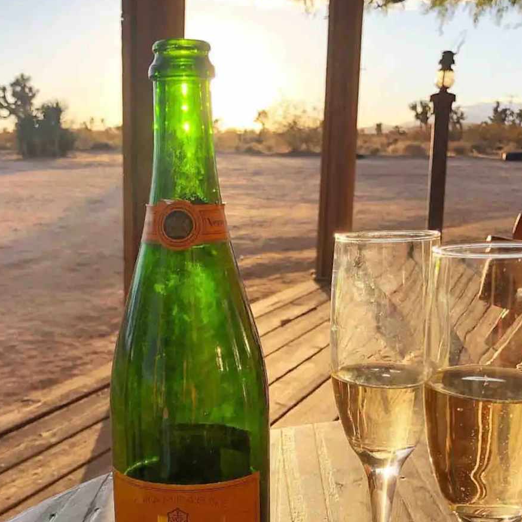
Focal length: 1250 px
The true length of the orange foil neck wrap at 185,225, not its pixel size, is 4.3 cm.
For the orange foil neck wrap at 185,225 versus the champagne flute at 493,457, closer to the camera is the champagne flute.
